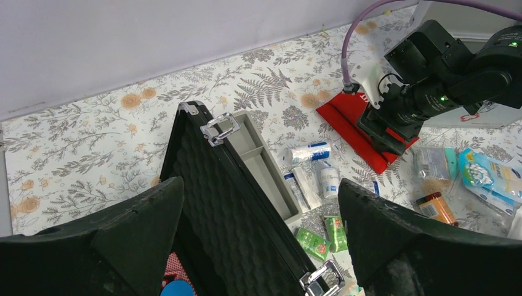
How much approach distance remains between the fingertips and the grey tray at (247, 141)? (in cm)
28.1 centimeters.
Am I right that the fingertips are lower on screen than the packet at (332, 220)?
No.
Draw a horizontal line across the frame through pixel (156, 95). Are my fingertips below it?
Yes.
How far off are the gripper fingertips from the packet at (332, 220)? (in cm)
36.2 centimeters.
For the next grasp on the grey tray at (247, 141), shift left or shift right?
Left.
